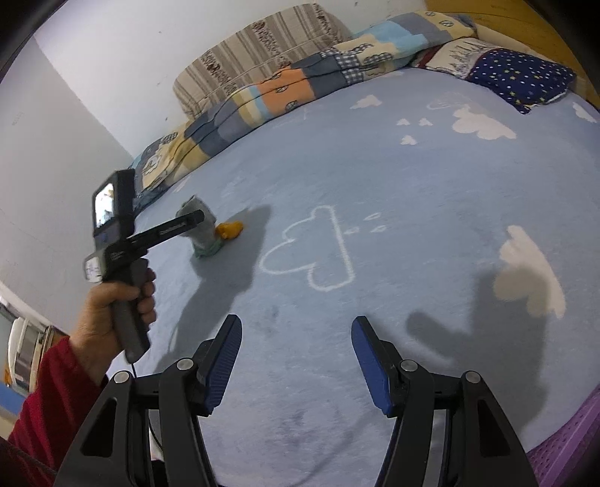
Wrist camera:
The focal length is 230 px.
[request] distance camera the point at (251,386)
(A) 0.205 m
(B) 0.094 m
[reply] A
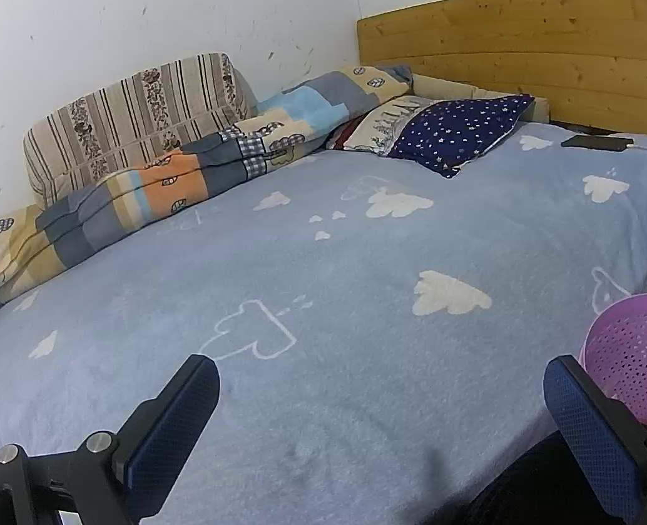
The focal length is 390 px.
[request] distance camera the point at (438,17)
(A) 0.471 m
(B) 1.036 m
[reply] B
